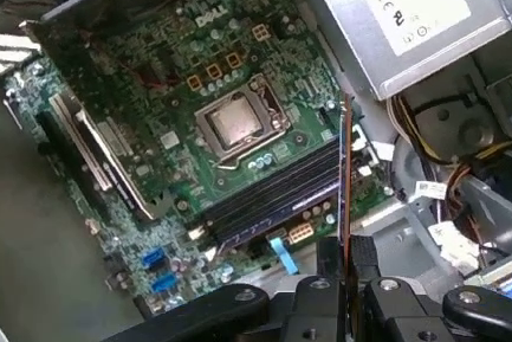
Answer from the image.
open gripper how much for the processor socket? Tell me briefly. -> 6.7 centimeters
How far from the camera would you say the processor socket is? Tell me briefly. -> Close to 38.0 centimeters.
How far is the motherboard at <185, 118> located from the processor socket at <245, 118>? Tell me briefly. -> roughly 5.1 centimeters
